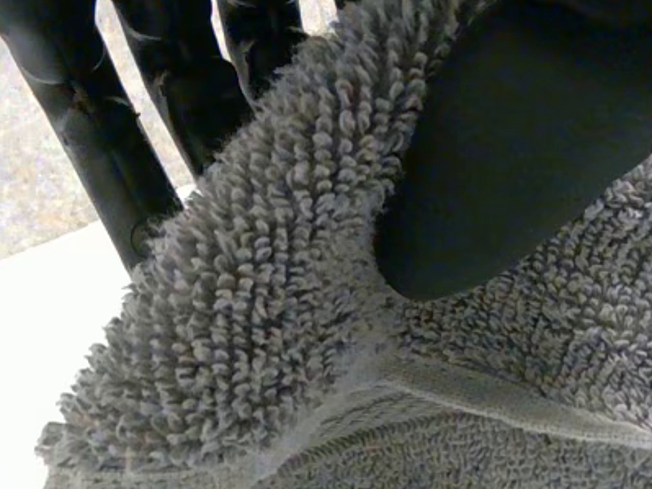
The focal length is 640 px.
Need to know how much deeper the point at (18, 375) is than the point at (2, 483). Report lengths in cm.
Estimated 9 cm.

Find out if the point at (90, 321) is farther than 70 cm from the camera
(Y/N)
N.

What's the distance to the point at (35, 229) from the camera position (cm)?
That's 69 cm.

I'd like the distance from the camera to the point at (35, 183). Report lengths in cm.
Somewhere near 68 cm.

